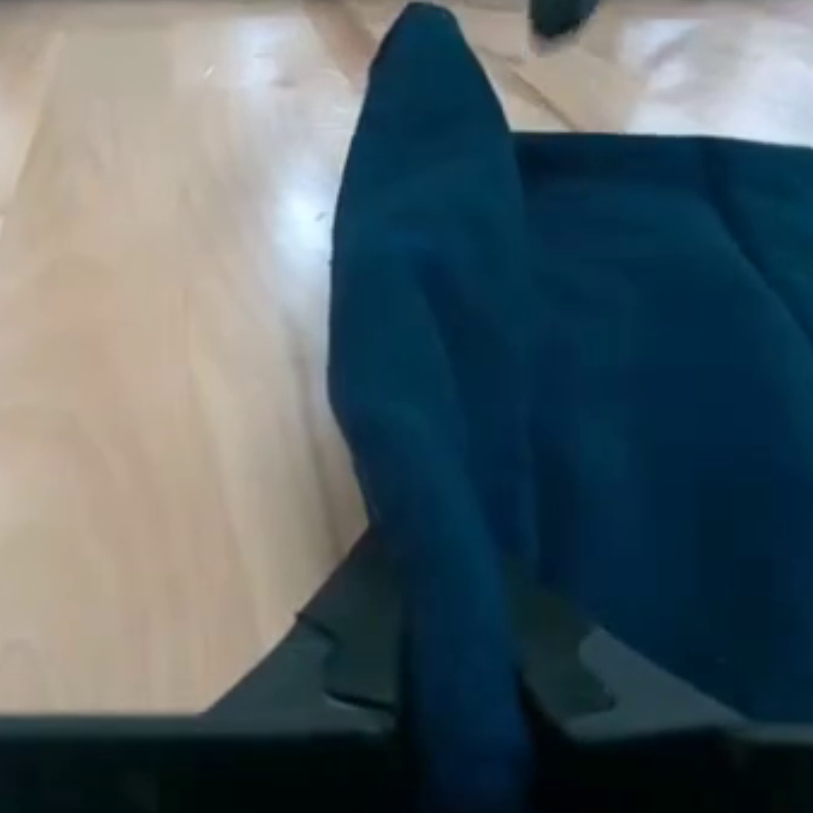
| fingertip distance (the raised ridge seen at (x=424, y=268)) | 6.2 cm |
